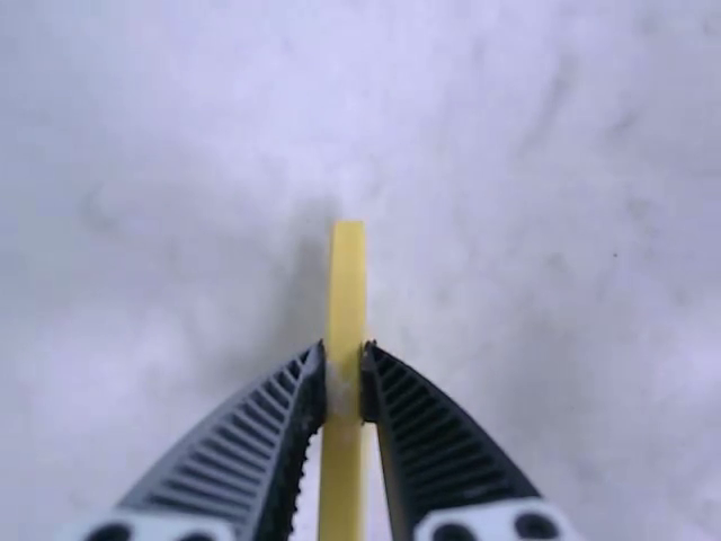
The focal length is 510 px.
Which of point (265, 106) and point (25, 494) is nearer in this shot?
point (265, 106)

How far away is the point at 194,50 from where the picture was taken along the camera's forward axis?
0.442 ft

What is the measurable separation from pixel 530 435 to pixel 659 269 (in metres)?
0.064

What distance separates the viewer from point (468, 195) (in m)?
0.146

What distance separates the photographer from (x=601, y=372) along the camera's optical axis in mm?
160

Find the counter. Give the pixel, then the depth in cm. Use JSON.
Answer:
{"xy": [541, 170], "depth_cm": 14.5}

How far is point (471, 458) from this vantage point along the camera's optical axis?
0.089 metres

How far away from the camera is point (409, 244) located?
14.8 centimetres

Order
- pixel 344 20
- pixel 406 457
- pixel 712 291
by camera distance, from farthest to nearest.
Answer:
1. pixel 712 291
2. pixel 344 20
3. pixel 406 457

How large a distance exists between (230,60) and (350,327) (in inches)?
3.05

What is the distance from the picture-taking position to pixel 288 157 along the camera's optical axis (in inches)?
5.58

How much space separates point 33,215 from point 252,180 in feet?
0.203

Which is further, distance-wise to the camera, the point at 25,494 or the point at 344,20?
the point at 25,494

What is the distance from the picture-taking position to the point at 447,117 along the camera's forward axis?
141 millimetres

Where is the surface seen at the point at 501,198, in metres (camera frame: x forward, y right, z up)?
(0.146, 0.041, 0.021)

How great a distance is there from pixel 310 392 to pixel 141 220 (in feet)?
0.237

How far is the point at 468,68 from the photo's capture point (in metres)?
0.138

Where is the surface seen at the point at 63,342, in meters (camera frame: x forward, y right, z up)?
(0.151, -0.087, -0.021)
